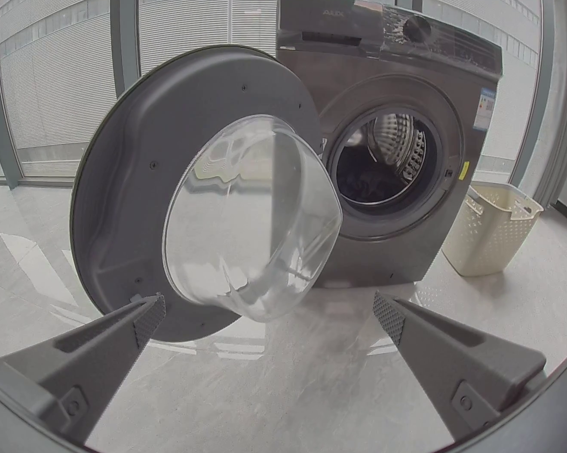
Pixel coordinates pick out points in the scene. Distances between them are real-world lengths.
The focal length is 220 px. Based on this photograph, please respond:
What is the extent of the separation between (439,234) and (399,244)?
0.147 m

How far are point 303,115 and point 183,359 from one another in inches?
26.53

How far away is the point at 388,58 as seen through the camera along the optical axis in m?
0.352

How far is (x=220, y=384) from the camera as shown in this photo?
516 mm

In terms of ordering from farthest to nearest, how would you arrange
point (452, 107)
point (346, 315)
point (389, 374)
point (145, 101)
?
point (346, 315), point (389, 374), point (452, 107), point (145, 101)

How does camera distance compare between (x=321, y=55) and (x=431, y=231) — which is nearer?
(x=321, y=55)

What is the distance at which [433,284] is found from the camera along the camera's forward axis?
82.0 centimetres

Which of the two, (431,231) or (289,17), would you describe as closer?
(289,17)

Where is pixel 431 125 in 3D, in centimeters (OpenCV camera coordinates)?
(36.4, -22.6, 44.6)

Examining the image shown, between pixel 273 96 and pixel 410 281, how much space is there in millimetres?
831

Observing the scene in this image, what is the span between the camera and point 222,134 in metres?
0.212

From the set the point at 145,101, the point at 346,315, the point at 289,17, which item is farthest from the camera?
the point at 346,315

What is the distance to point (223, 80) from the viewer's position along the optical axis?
181 mm

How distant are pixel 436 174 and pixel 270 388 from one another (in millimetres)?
707

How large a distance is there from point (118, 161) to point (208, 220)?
0.105m

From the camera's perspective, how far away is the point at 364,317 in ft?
2.333

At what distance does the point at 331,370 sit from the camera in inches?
22.54

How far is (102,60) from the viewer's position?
790 mm

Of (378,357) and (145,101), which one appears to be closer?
(145,101)

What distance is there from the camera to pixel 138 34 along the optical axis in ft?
2.472

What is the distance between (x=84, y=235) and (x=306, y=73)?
44.8 cm

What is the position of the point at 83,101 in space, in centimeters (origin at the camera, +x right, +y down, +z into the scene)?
(-125.4, -73.2, 91.8)

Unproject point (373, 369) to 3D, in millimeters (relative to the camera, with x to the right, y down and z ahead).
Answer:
(255, 412, 572)
